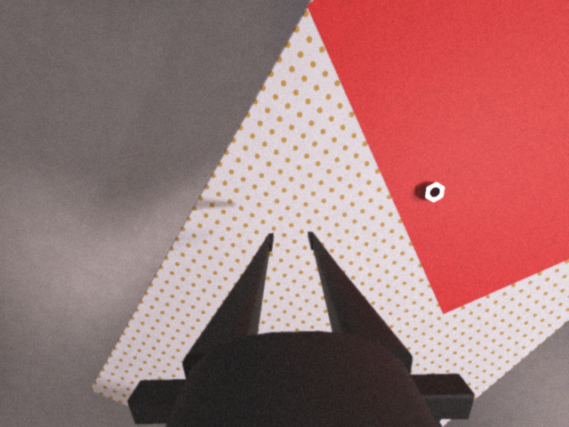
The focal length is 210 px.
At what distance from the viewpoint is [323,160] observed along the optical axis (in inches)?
9.44

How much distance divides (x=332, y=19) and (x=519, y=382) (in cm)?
187.3

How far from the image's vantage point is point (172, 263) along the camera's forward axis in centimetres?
27.1

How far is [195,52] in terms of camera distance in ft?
2.44

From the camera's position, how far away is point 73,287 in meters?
0.97

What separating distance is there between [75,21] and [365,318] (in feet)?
3.92

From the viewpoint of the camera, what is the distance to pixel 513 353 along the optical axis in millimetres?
311

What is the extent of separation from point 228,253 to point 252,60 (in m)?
0.76

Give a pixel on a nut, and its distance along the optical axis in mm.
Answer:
[436, 191], 245 mm

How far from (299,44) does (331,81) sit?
0.155ft

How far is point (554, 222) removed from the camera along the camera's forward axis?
0.26 meters

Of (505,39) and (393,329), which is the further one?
(393,329)

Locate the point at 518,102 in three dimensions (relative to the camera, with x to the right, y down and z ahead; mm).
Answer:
(249, -118, 226)

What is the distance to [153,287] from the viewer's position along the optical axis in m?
0.28

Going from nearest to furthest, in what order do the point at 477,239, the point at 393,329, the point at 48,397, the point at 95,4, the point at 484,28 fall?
the point at 484,28 → the point at 477,239 → the point at 393,329 → the point at 95,4 → the point at 48,397

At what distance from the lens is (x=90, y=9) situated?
0.71 metres

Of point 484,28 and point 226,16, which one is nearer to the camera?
point 484,28

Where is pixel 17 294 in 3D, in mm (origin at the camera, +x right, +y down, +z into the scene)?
(-1237, 377, 983)
